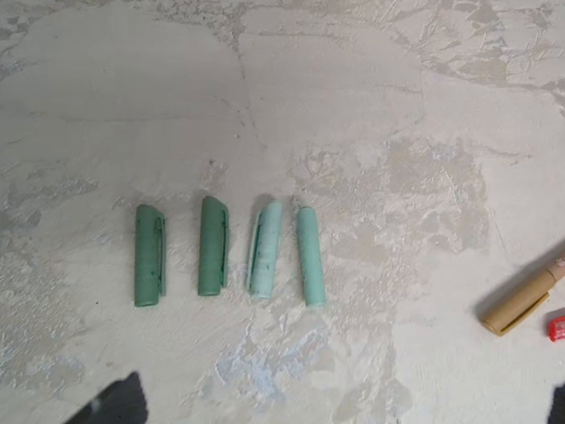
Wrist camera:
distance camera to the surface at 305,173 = 0.30 m
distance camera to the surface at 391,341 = 0.27 m
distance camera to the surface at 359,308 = 0.28 m
